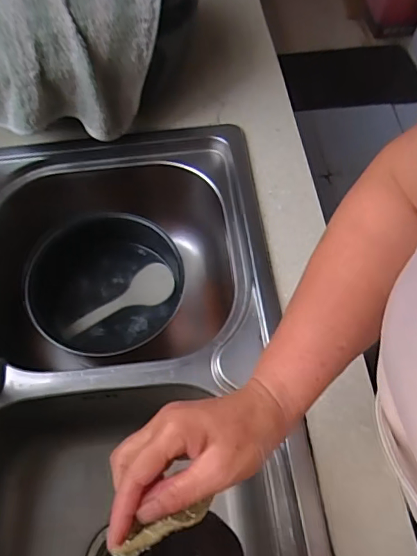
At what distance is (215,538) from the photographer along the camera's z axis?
348 mm

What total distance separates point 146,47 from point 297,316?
0.35m

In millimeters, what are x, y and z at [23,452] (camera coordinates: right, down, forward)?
(-236, 222, 603)

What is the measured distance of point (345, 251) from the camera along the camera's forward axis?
0.36 meters

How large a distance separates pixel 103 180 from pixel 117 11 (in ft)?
0.94

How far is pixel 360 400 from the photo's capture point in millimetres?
483

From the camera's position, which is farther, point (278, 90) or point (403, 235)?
point (278, 90)

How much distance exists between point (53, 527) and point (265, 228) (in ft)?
1.51

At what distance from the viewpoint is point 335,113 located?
66.83 inches

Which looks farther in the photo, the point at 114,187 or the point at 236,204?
the point at 114,187

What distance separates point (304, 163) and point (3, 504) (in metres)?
0.58

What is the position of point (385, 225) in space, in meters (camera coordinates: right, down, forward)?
(0.123, -0.037, 0.343)

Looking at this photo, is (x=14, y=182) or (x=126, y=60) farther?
(x=14, y=182)

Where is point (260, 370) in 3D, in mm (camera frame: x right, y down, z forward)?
(38, 67, 359)

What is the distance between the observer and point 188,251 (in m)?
0.73

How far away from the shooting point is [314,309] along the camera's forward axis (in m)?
0.36

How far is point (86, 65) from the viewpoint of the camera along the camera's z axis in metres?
0.50

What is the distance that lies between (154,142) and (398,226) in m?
0.39

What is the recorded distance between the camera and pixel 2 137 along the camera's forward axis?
0.66 meters

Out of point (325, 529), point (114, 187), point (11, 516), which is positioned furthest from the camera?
point (114, 187)

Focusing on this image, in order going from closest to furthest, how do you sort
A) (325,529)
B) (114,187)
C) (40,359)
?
(325,529), (40,359), (114,187)

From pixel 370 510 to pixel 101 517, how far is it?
34.6cm

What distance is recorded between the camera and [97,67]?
509 mm
